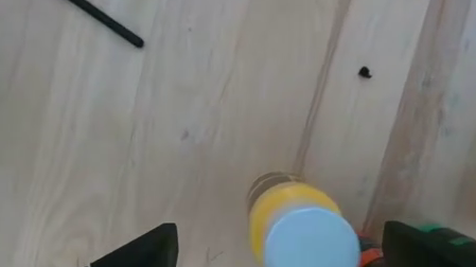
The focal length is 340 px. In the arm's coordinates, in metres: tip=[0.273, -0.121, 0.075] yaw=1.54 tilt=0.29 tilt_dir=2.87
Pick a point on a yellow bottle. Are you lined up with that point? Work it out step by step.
Yellow bottle: pixel (302, 239)
Spot straight below the gripper: (278, 234)
Offset right in the image ~ 0.004 m
Offset up in the image ~ 0.002 m
Image right, in the arm's axes = (cos(yaw), sin(yaw)) = (cos(1.54), sin(1.54)) = (0.031, 1.000)
Image up, in the arm's axes = (-sin(yaw), cos(yaw)) = (-1.000, 0.031)
Move = offset right * image right + offset up * image up = 0.004 * (0.031, 1.000) + 0.002 * (-1.000, 0.031) = (-0.002, 0.004) m
New position = tip + move = (0.273, -0.121) + (-0.002, 0.004) = (0.271, -0.117) m
Length of the move = sqrt((-0.002)**2 + 0.004**2) = 0.004 m
Lined up (within 0.02 m)? 0.004 < 0.02, so yes
